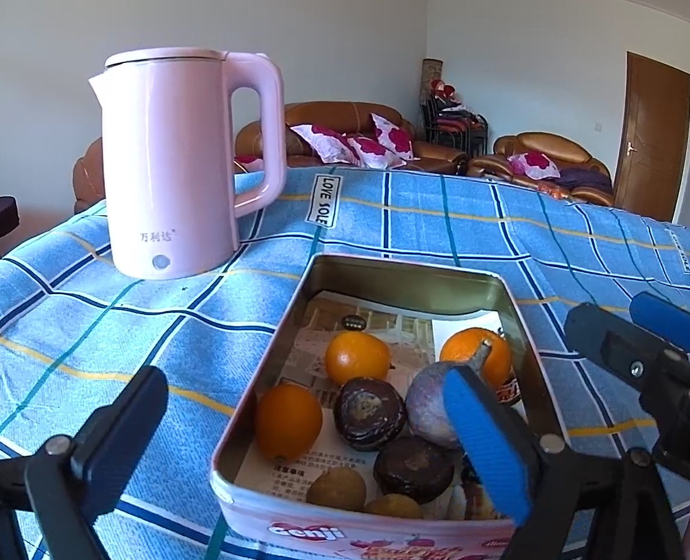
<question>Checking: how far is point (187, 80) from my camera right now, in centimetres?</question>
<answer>~25.3 centimetres</answer>
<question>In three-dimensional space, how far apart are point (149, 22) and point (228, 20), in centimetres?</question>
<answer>~60.1 centimetres</answer>
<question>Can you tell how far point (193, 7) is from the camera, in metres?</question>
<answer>~1.706 metres</answer>
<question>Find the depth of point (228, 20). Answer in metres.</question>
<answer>~1.940 metres</answer>
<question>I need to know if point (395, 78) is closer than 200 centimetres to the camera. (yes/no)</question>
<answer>no</answer>
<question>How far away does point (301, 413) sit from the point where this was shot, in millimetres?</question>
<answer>~158 millimetres</answer>
